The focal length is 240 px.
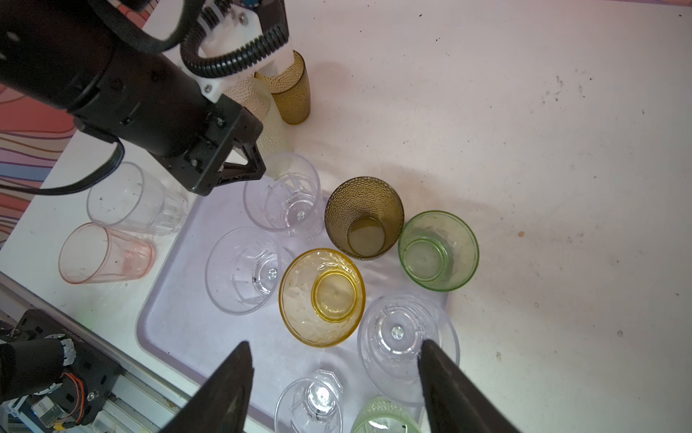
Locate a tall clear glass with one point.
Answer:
(131,198)

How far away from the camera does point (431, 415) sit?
85 millimetres

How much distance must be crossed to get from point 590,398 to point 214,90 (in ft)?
1.425

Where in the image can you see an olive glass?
[363, 217]

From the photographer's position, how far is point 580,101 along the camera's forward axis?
0.332 meters

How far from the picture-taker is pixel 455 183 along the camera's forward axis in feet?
1.081

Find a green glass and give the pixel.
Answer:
(437, 250)

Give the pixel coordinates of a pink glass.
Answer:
(100, 255)

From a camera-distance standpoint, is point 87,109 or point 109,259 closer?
point 87,109

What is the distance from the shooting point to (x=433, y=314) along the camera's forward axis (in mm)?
215

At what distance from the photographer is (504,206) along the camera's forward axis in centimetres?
31.1

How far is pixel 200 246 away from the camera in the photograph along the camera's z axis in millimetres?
365

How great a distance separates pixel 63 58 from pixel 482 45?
487mm

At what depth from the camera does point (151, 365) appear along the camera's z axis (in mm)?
331

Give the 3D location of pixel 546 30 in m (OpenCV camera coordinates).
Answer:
(0.328, -0.264, 0.370)

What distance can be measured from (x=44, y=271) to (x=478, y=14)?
82.7 cm

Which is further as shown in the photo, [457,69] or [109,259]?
[457,69]

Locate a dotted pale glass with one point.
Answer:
[262, 108]

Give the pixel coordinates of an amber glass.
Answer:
(321, 296)

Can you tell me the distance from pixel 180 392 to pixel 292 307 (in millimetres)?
212

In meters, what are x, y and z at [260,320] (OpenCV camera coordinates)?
(-0.094, 0.130, 0.321)

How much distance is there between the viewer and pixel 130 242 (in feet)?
1.116
